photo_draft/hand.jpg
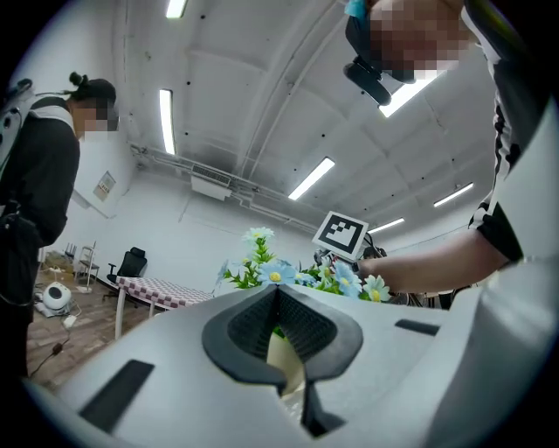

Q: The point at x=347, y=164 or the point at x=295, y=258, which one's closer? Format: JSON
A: {"estimate": "point at x=347, y=164"}
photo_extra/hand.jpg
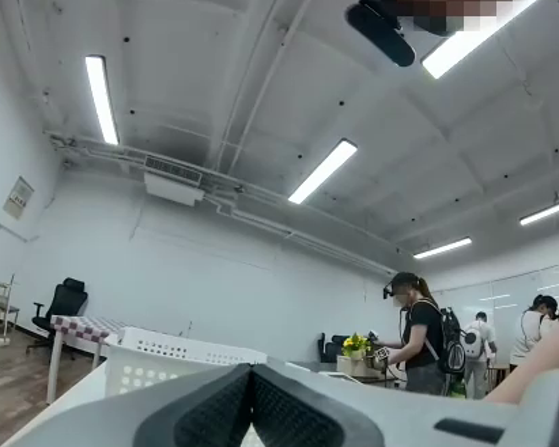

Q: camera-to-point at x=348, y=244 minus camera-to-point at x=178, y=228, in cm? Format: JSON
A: {"estimate_cm": 147}
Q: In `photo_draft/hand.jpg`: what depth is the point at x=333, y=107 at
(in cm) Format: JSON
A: {"estimate_cm": 169}
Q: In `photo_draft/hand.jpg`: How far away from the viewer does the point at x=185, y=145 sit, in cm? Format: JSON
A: {"estimate_cm": 234}
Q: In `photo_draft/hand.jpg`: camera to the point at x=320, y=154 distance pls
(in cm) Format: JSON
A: {"estimate_cm": 261}
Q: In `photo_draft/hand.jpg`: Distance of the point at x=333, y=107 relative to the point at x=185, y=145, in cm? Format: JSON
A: {"estimate_cm": 307}
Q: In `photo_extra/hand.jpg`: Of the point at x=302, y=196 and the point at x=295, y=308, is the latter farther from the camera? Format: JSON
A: {"estimate": true}
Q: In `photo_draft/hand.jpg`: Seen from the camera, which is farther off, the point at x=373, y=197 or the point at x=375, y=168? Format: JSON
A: {"estimate": "point at x=373, y=197"}
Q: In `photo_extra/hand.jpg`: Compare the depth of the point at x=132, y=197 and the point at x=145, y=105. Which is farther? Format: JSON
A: {"estimate": "point at x=132, y=197"}
